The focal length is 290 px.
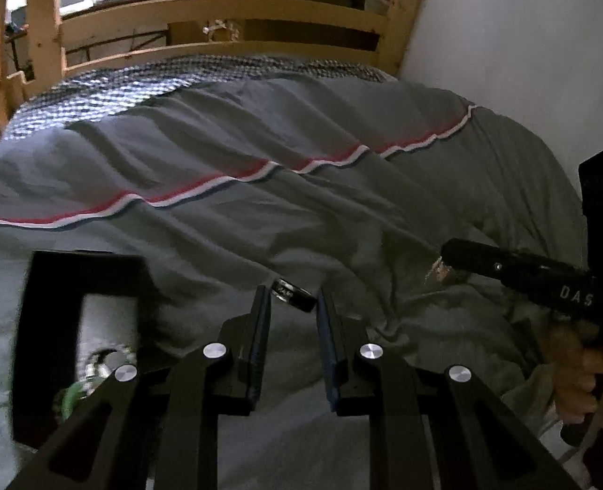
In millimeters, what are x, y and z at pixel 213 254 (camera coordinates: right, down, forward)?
(-89, 10, 284)

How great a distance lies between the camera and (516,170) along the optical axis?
44.3 centimetres

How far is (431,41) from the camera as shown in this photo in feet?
2.327

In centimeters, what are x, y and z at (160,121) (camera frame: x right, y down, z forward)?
(-21.5, -18.6, 37.7)

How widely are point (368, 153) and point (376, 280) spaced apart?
7.61 inches

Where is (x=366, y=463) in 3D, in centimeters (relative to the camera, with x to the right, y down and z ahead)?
(5.6, 18.6, 19.0)

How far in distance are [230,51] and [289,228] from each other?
2.102 ft

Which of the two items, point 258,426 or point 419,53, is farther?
point 419,53

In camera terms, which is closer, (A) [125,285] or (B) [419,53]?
(A) [125,285]

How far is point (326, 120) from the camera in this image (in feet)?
1.412

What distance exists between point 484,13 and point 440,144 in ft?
1.790

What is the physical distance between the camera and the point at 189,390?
0.063 metres

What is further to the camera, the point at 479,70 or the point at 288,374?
the point at 479,70

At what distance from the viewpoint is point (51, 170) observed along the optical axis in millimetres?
274

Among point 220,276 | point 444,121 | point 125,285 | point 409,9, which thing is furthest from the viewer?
point 409,9

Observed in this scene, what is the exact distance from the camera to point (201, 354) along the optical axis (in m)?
0.078

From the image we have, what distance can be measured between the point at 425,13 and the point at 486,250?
97.5cm

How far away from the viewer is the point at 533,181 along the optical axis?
0.424 m

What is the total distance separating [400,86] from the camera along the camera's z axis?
0.550 metres

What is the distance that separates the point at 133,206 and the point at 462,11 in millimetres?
984

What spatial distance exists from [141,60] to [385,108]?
0.637m

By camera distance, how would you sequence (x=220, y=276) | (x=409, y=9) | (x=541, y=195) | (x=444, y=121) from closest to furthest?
(x=220, y=276) < (x=541, y=195) < (x=444, y=121) < (x=409, y=9)

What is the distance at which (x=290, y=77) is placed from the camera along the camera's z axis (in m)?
0.499
